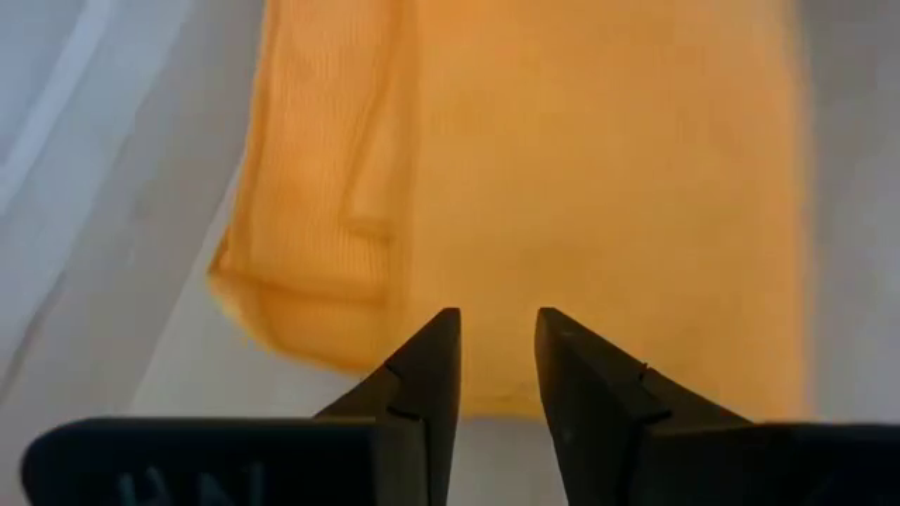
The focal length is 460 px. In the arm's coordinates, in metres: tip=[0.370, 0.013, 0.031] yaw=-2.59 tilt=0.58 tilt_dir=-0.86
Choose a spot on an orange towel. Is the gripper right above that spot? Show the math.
Orange towel: pixel (523, 155)
Spot straight below the gripper: (497, 340)
Offset right in the image ≈ 0.009 m
Offset up in the image ≈ 0.055 m
Image right, in the arm's axes = (cos(yaw), sin(yaw)) = (cos(-2.59), sin(-2.59)) = (-0.852, -0.524)
Image up, in the arm's axes = (-sin(yaw), cos(yaw)) = (0.524, -0.852)
Move = offset right × image right + offset up × image up = 0.009 × (-0.852, -0.524) + 0.055 × (0.524, -0.852) = (0.021, -0.052) m
Goal = tip + move = (0.370, 0.013) + (0.021, -0.052) = (0.391, -0.039) m
Distance to move = √(0.021² + (-0.052)²) = 0.056 m
Lined up (within 0.02 m)? 0.056 ≥ 0.02, so no
